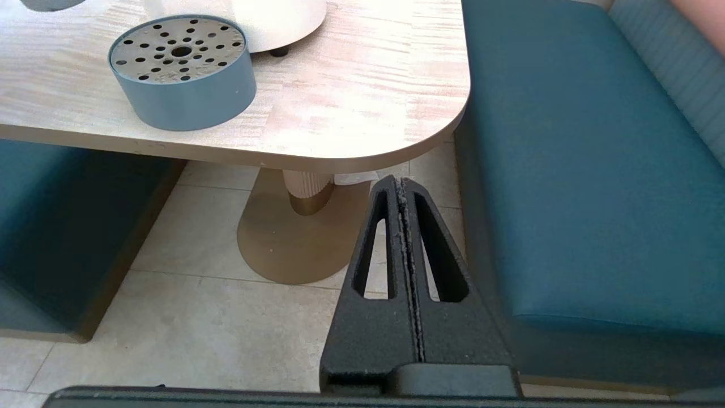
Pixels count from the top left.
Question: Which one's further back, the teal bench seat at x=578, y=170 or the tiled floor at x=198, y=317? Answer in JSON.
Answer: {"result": "tiled floor"}

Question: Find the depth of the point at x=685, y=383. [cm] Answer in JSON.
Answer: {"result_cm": 74.1}

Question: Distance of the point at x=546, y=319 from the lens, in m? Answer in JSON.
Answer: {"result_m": 0.550}

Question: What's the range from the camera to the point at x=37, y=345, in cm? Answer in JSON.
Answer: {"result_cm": 93.3}

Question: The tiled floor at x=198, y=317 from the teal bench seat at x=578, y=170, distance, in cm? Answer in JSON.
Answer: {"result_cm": 97.6}

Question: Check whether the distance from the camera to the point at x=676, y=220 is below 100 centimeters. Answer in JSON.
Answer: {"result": true}

